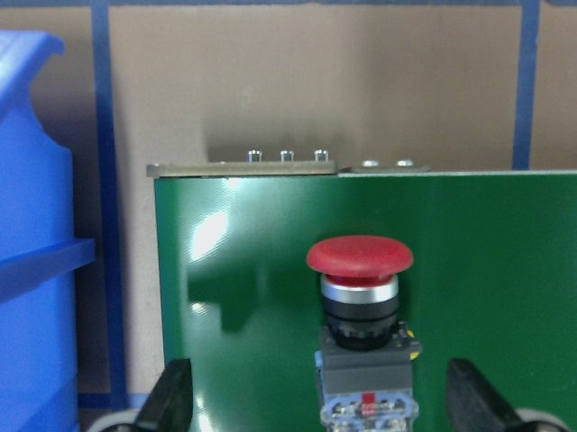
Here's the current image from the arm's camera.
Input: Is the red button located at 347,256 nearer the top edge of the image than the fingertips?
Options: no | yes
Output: yes
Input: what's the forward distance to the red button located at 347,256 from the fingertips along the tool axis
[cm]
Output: 1.3 centimetres
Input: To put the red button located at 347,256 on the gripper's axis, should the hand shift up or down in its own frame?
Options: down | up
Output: up
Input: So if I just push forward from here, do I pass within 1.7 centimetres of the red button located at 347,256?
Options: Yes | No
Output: No
